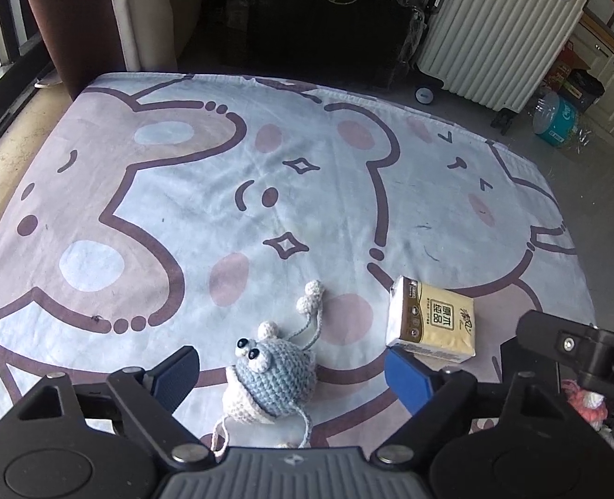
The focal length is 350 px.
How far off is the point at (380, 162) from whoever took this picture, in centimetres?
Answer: About 38.2cm
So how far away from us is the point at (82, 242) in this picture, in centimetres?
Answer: About 25.5cm
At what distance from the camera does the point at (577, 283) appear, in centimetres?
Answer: About 36.7cm
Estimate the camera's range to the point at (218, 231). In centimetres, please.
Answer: About 28.5cm
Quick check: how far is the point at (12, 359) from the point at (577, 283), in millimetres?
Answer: About 631mm
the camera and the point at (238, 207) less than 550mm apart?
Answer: Yes
